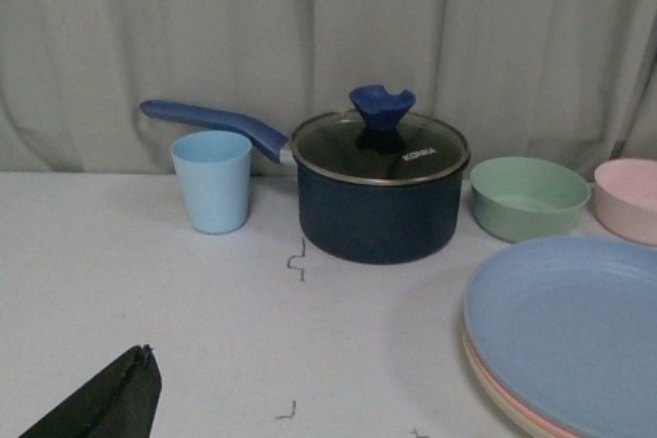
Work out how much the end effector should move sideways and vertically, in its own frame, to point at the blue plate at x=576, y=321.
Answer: Move 18 cm to the right and 25 cm down.
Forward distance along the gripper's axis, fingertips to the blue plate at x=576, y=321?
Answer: 31 cm forward.
